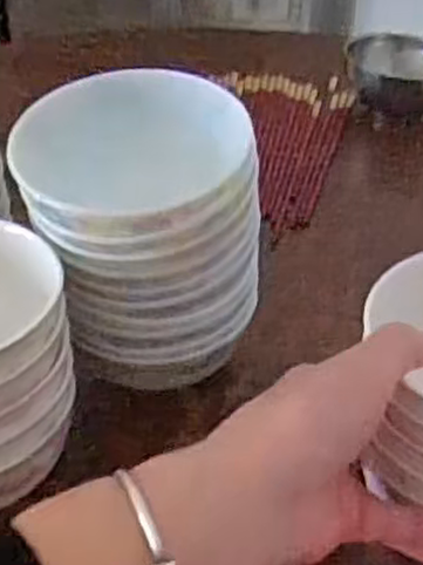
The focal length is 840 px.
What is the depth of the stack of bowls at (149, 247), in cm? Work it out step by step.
Edges: (136, 67), (136, 389)
True span ≈ 16.4 cm
Apparent span = 389 − 67 = 322 px
Depth = focal length × true span ÷ apparent span = 840 × 16.4 ÷ 322 = 42.8 cm
